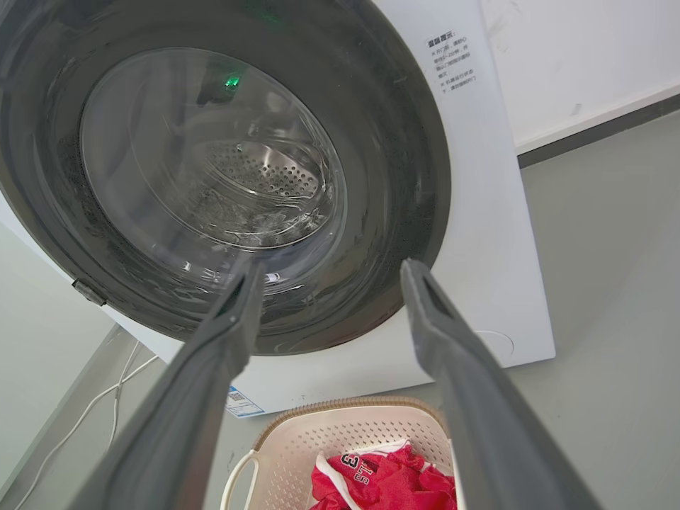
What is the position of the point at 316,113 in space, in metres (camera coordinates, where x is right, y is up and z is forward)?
(-0.021, 0.128, 0.313)

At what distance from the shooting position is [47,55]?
29.8 cm

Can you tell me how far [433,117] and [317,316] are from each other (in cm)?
28.6

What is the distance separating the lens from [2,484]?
1036 millimetres

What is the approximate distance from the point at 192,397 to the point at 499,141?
352mm

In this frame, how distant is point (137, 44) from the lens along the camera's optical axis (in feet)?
0.975

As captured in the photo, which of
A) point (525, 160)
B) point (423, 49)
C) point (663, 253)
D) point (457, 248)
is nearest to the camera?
point (423, 49)

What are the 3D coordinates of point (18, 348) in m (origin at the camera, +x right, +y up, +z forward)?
(-1.107, -0.322, 1.131)

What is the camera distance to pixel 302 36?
26.3 cm

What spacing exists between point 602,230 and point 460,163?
54.0 cm

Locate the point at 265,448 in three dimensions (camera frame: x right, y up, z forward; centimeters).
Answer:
(-11.5, -29.8, 53.5)

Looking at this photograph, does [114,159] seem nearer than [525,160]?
Yes

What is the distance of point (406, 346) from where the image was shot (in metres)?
0.545

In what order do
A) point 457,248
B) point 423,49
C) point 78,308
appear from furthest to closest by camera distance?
1. point 78,308
2. point 457,248
3. point 423,49

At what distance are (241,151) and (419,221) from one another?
0.227 meters

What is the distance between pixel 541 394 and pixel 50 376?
1.525 metres

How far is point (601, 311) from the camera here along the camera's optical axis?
59.5 centimetres

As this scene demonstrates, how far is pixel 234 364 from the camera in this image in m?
0.089

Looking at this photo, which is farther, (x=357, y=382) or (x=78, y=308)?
(x=78, y=308)

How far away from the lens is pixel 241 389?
0.662m

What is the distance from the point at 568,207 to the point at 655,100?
364mm

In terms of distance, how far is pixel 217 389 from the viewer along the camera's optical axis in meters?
0.078

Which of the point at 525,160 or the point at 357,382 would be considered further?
the point at 525,160
